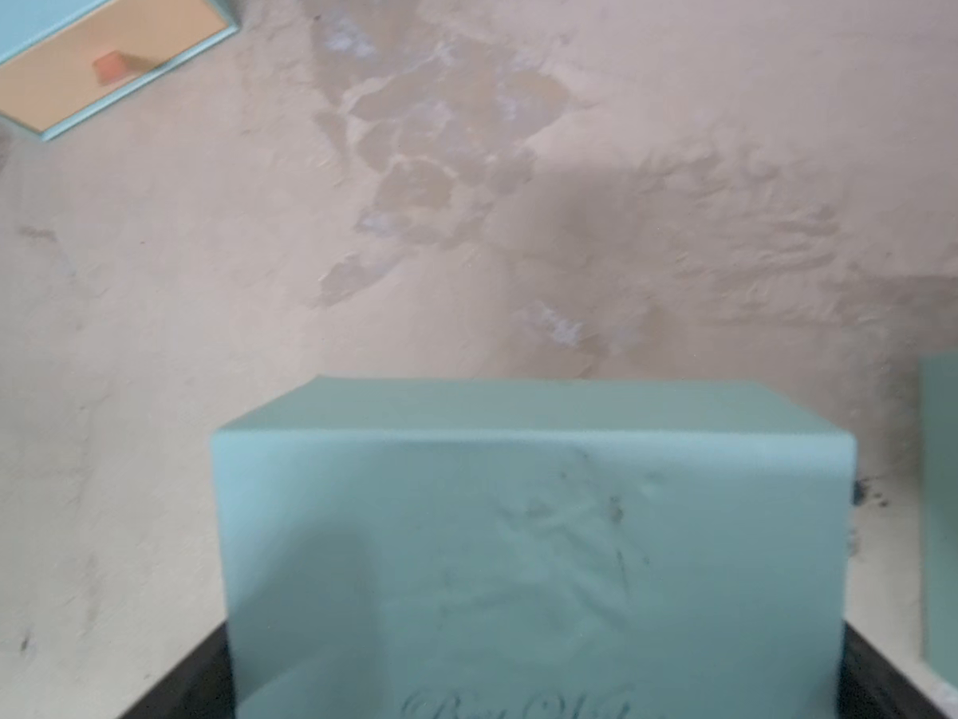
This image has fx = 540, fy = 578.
Operator: Is the tan drawer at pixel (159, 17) found on the right side of the jaws from the camera's view?
Robot: nope
Operator: Along the approach axis, how far is the tan drawer ahead of the jaws?
Robot: ~16.7 cm
Operator: in my own camera frame should I move up or down so I'm pointing straight at the tan drawer
Robot: up
